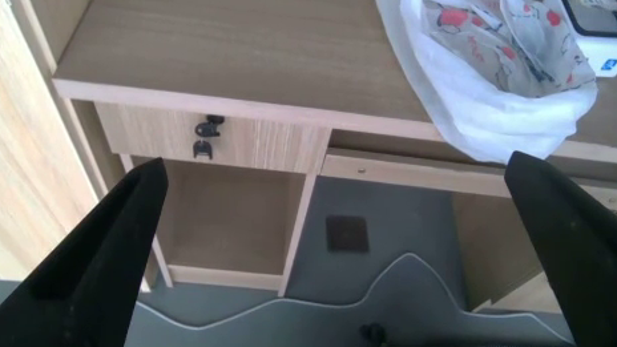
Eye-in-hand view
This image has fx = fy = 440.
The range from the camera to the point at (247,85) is 50.6 centimetres.
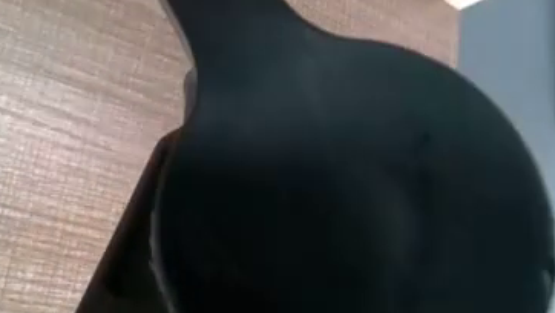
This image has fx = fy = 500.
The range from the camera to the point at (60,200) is 18.1 centimetres.
